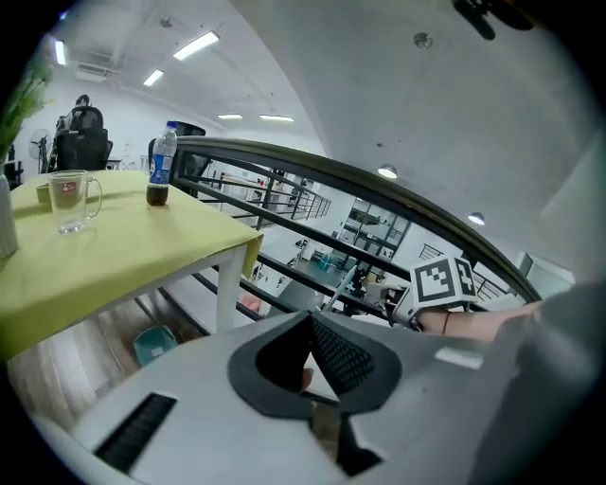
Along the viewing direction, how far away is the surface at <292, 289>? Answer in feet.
17.2

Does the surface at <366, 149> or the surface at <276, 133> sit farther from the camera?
surface at <276, 133>

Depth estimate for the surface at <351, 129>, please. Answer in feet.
9.6

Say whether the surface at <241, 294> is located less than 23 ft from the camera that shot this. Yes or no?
Yes

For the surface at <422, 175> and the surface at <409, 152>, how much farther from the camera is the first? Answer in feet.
2.3

